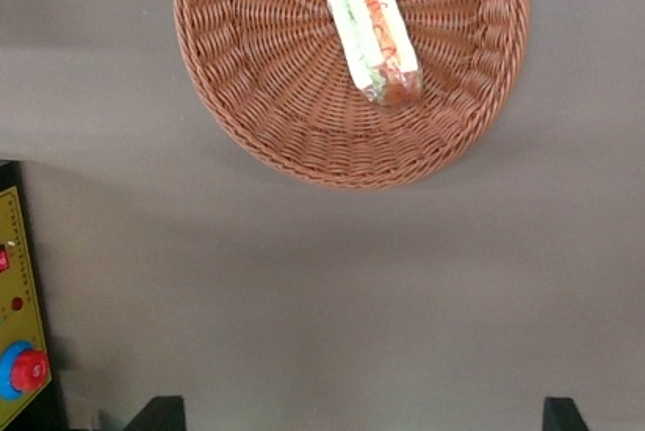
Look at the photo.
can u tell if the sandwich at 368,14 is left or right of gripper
Left.
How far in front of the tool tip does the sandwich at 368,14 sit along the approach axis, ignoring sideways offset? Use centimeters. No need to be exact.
33 cm.
